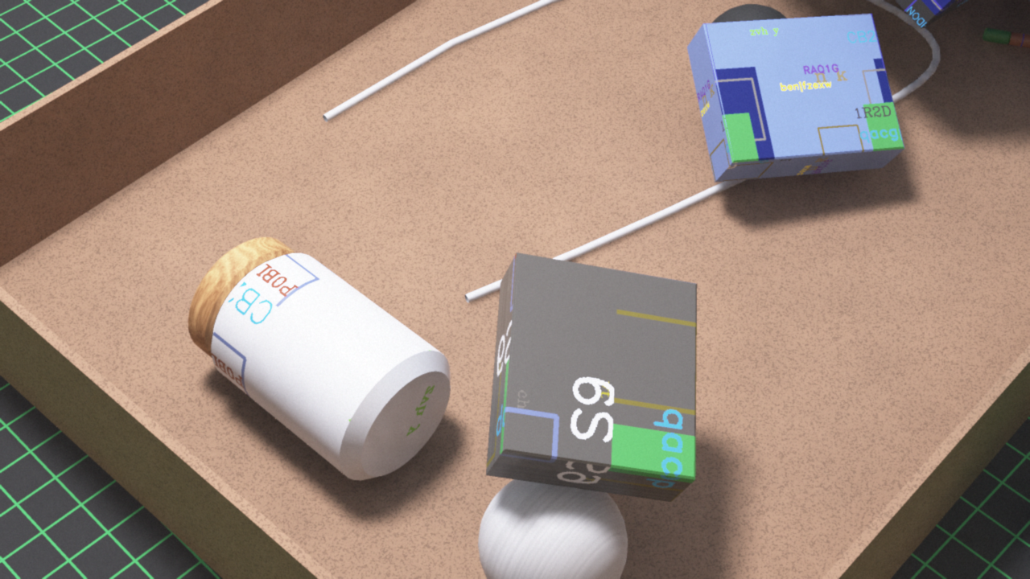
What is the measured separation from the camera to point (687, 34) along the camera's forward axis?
815 mm

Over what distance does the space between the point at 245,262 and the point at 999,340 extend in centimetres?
33.7

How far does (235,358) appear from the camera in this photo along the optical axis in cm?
60.9

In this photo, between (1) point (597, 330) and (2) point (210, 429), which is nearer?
(1) point (597, 330)

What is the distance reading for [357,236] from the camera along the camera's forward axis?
0.71 metres

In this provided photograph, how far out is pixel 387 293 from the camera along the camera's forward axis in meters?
0.69

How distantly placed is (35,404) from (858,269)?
1.237 feet

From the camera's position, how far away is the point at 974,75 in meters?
0.80

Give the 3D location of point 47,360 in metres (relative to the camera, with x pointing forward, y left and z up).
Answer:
(0.590, 0.185, -0.028)

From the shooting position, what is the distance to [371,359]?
1.912 ft

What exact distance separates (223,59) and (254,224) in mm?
87

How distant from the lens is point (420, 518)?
0.61 m

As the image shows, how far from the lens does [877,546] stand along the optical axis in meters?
0.54

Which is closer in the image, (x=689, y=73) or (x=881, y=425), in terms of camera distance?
(x=881, y=425)

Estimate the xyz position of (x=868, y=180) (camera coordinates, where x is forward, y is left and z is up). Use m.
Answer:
(0.742, -0.176, 0.054)

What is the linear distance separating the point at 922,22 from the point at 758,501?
24.7 centimetres

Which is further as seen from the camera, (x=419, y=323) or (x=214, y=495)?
(x=419, y=323)

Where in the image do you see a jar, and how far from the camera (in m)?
(320,357), 0.587 m
